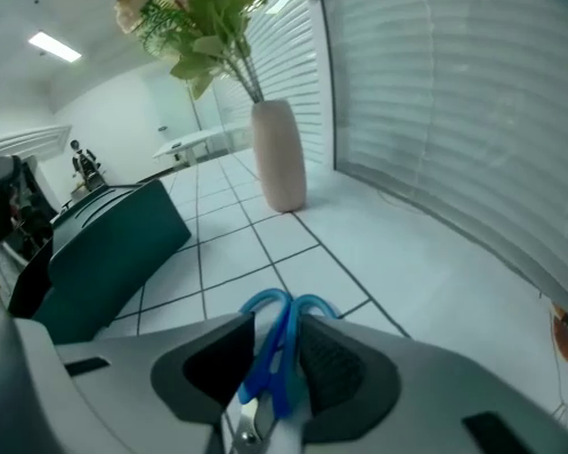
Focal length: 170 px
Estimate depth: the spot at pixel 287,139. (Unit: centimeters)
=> 16 centimeters or so.
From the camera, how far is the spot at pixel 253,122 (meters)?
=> I'd estimate 0.16 meters.
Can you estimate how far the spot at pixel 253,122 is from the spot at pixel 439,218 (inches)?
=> About 10 inches.
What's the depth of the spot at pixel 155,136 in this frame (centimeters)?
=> Estimated at 305 centimeters.
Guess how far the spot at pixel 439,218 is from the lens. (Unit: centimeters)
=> Looks like 18 centimeters.
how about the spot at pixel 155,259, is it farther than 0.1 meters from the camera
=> yep
